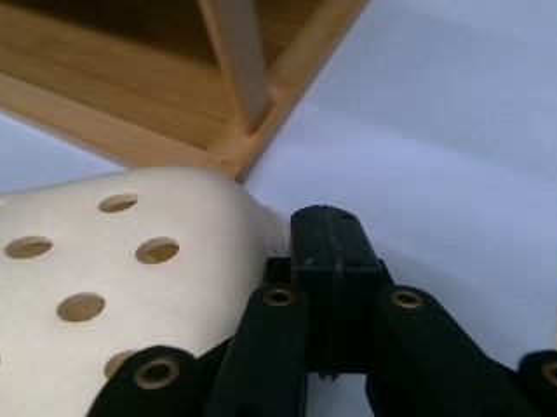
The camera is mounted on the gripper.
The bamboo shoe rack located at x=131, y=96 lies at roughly 20.4 centimeters from the camera.
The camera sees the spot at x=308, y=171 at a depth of 17.2 centimeters.
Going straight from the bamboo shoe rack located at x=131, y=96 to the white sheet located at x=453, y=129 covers 16.5 centimeters.
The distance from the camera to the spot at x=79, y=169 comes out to 18.9 centimeters.
